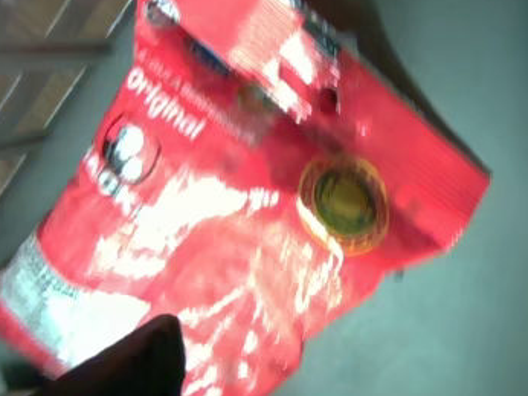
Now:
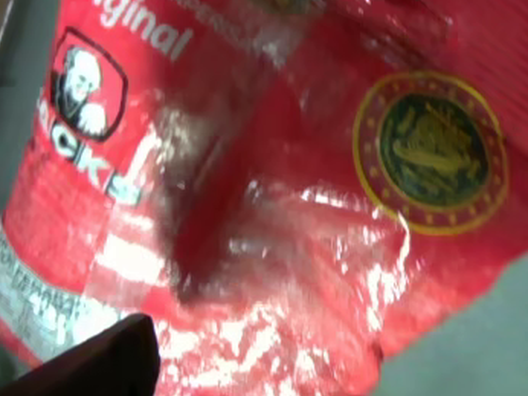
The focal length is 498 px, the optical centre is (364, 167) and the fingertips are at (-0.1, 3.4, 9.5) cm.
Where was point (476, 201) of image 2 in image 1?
[369, 232]
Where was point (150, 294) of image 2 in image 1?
[148, 288]
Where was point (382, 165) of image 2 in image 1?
[314, 207]
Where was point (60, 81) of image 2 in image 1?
[111, 145]
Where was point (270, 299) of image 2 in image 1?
[234, 290]
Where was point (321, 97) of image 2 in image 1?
[280, 165]
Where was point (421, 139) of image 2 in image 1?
[338, 194]
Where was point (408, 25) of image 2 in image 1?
[333, 128]
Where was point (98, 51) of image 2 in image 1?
[144, 129]
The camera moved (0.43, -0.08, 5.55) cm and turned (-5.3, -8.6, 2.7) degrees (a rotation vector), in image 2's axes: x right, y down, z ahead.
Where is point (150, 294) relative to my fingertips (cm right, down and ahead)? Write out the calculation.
In image 1: (148, 288)
Lens distortion: small
With the camera's turn undone = (148, 288) rotated by (5.3, 8.6, -2.7) degrees = (239, 243)
Disparity in x = 239 - 150 = 89 px
Pixels from centre = 239 - 364 = -125 px
Depth = (focal length * move right - pixels from centre * move ahead) / disparity = (498 * 0.43 - (-125) * 5.55) / 89 = (214.14 - (-693.75)) / 89 = 907.89 / 89 = 10.2 cm
Right of the camera = (x - centre x) * depth / focal length = (150 - 364) * 10.2 / 498 = -4.4 cm
Down from the camera = (y - centre y) * depth / focal length = (294 - 167) * 10.2 / 498 = 2.6 cm
From the fingertips = (right, down, depth) - fingertips = (-4.4, 2.6, 10.2) - (-0.1, 3.4, 9.5) = (-4.3, -0.8, 0.7) cm
Between the fingers? maybe
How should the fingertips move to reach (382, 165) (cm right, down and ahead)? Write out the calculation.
In image 1: (314, 207)
Lens distortion: small
With the camera's turn undone = (314, 207) rotated by (5.3, 8.6, -2.7) degrees = (390, 161)
Disparity in x = 390 - 382 = 8 px, too small to triangulate
Estimated depth ≈ 8.9 cm
Right of the camera = (x - centre x) * depth / focal length = (382 - 364) * 8.9 / 498 = 0.3 cm
Down from the camera = (y - centre y) * depth / focal length = (165 - 167) * 8.9 / 498 = 0.0 cm
From the fingertips = (right, down, depth) - fingertips = (0.3, 0.0, 8.9) - (-0.1, 3.4, 9.5) = (0.4, -3.4, -0.6) cm
Between the fingers? no
